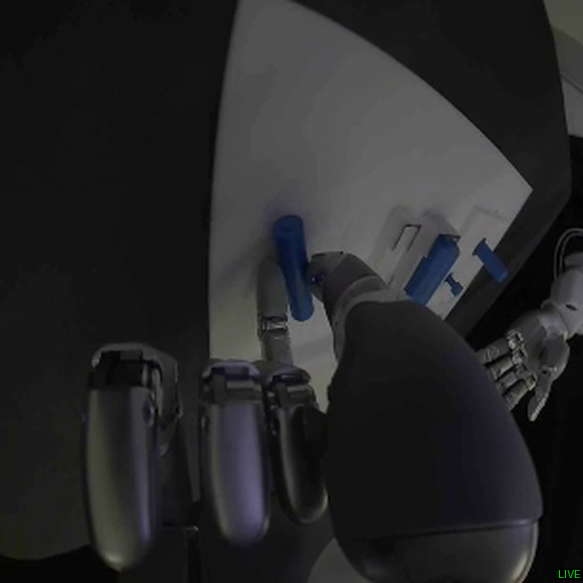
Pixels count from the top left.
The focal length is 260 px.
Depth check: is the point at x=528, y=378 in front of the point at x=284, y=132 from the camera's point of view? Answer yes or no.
no
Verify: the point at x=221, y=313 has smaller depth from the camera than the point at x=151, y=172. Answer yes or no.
no
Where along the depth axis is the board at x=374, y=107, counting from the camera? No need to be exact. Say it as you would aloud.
ten centimetres
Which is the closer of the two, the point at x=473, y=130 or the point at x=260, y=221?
the point at x=260, y=221
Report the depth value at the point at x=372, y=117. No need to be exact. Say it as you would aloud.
eleven centimetres
